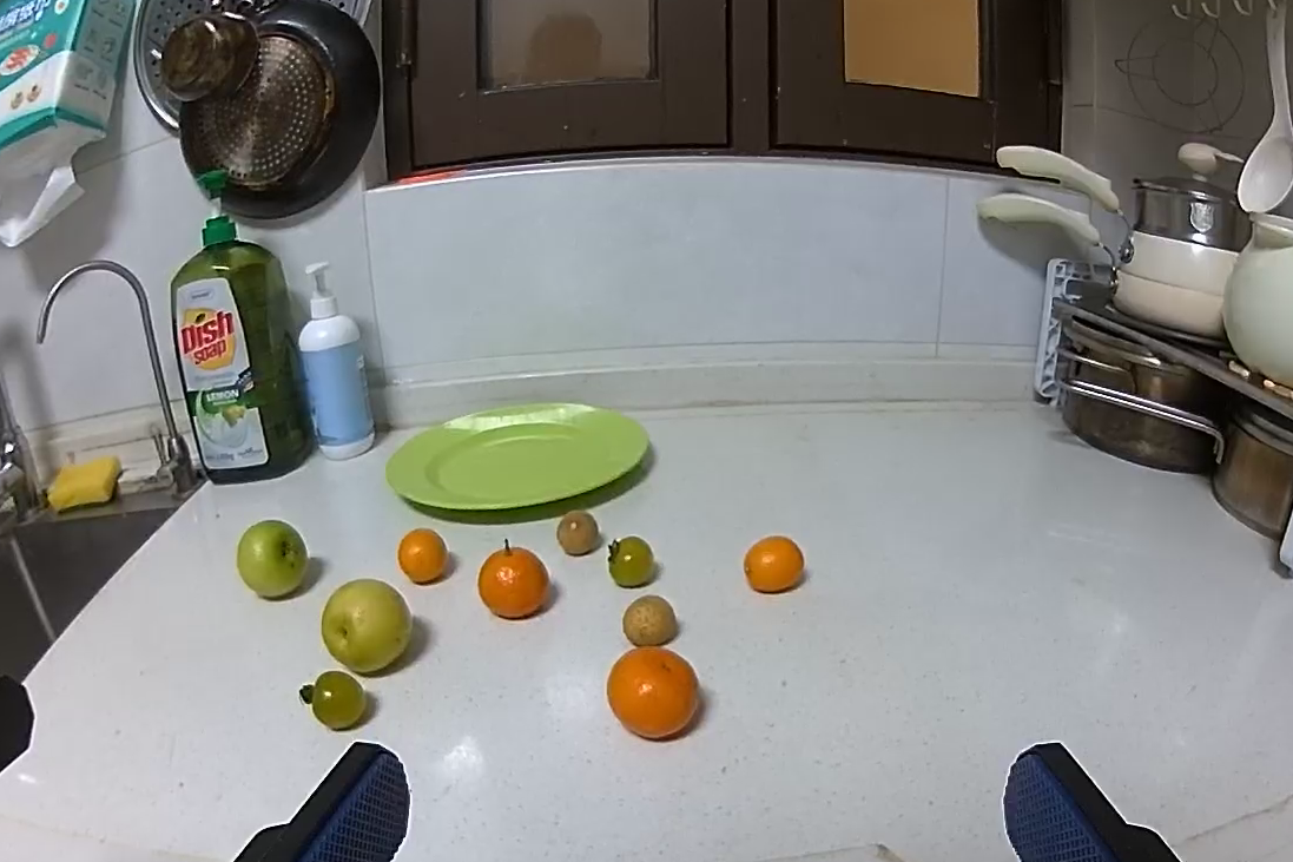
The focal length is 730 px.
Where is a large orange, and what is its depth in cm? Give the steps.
Location: (653, 685)
Edges: (652, 647), (652, 739)
Apparent size = 739 - 647 = 92 px
Physical size ~ 4.1 cm
Depth = focal length * physical size / apparent size = 730 * 4.1 / 92 = 32.5 cm
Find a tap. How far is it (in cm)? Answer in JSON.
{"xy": [176, 440], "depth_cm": 59.5}
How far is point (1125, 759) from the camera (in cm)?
29.4
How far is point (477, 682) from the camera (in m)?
0.358
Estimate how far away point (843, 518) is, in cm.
52.0
